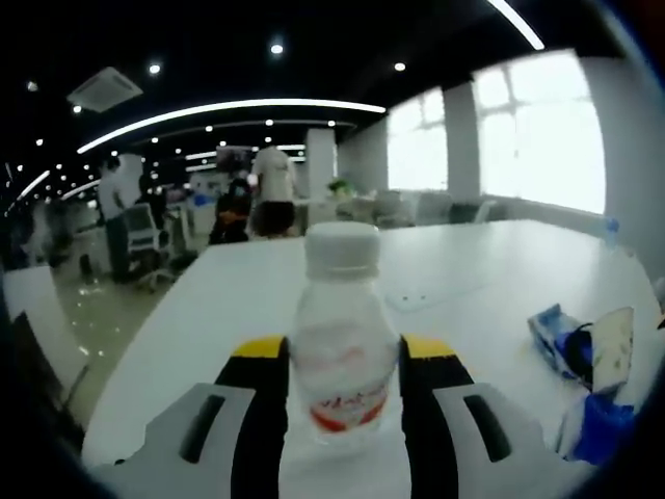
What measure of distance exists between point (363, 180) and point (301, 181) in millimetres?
1589

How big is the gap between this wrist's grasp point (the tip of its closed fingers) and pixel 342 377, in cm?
4.2

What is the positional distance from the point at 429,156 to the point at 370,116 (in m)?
2.381

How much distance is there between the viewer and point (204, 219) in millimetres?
3892

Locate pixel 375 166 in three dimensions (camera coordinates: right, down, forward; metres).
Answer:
(0.812, -1.806, 4.910)

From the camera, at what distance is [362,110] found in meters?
4.765

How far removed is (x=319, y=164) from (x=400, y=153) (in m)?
2.238

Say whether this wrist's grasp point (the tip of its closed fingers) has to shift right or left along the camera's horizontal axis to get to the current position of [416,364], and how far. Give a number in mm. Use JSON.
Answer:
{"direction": "right", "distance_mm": 33}

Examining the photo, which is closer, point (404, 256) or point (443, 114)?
point (404, 256)

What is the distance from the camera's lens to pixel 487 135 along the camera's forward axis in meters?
2.081

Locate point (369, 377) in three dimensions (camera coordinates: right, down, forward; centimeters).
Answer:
(1.3, 5.9, 8.5)

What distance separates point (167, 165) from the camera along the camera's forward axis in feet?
7.540

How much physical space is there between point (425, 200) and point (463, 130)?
4.330ft

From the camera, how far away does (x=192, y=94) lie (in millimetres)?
2545

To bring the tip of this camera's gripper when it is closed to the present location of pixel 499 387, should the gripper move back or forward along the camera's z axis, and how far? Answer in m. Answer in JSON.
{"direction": "forward", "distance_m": 0.029}

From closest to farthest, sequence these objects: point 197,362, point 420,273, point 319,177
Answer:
point 197,362 → point 420,273 → point 319,177

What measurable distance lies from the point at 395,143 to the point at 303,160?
2.472 metres

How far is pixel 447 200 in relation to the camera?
232.1 centimetres

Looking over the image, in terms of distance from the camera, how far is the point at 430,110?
2941 mm

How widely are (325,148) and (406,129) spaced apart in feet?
7.815

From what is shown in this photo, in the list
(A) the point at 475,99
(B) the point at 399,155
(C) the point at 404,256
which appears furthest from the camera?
(B) the point at 399,155

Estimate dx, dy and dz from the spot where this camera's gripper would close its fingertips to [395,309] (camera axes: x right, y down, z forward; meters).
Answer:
(0.092, 0.057, 0.221)

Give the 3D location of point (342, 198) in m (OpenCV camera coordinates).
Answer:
(0.022, -0.671, 3.173)

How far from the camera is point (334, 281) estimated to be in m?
0.085

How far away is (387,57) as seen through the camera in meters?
2.377

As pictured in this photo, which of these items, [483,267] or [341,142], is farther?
[341,142]

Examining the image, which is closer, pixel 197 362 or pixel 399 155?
pixel 197 362
